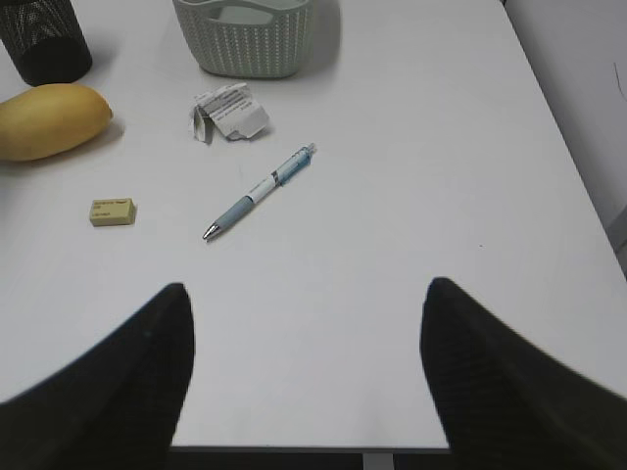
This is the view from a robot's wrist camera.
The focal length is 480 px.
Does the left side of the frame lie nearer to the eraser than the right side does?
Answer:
Yes
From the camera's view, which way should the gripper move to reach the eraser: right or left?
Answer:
Left
